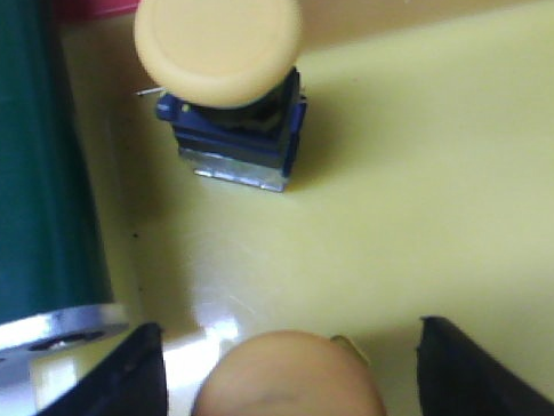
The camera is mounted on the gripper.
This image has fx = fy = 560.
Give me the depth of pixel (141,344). 101 millimetres
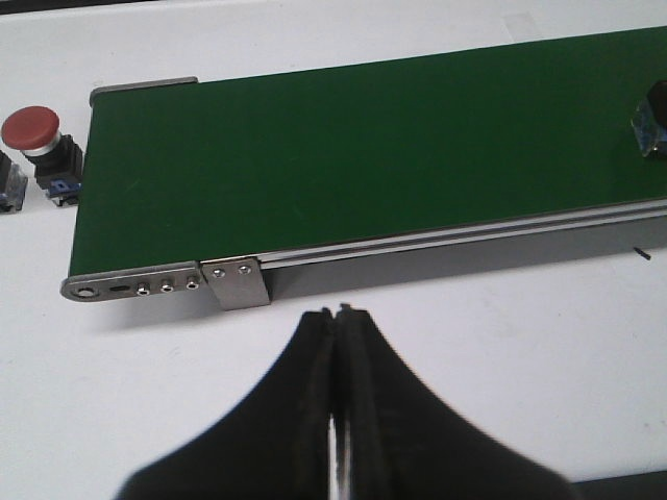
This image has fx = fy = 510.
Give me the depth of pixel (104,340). 353 millimetres
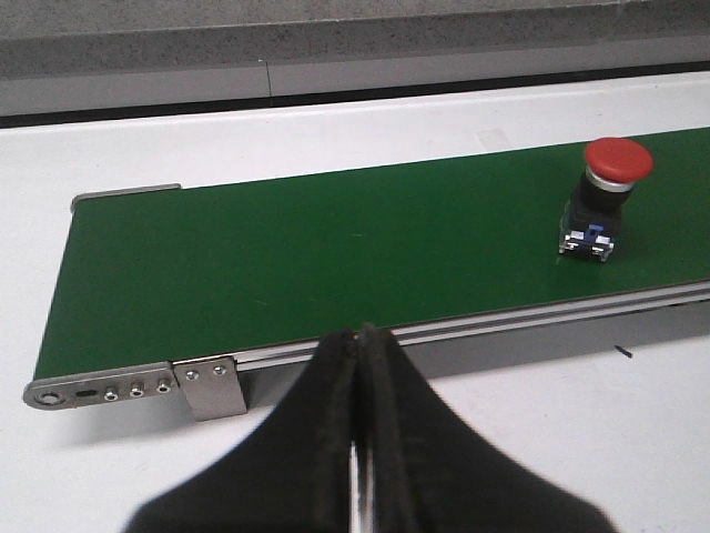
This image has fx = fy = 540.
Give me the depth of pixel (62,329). 327 millimetres
